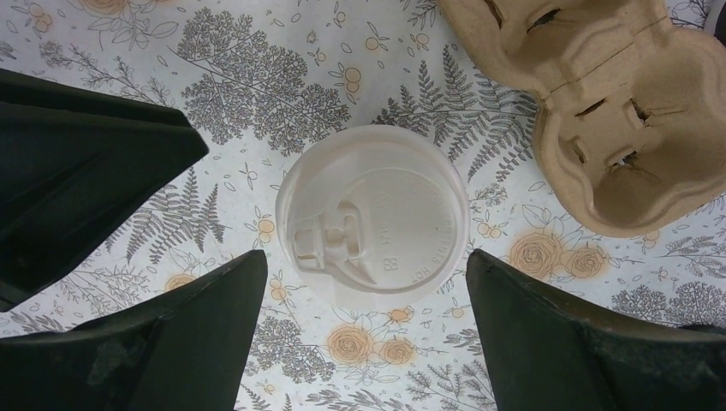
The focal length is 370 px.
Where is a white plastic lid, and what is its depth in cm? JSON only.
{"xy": [371, 210], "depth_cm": 16.0}
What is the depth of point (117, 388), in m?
0.063
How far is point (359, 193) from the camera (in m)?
0.158
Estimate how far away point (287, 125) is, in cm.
26.9
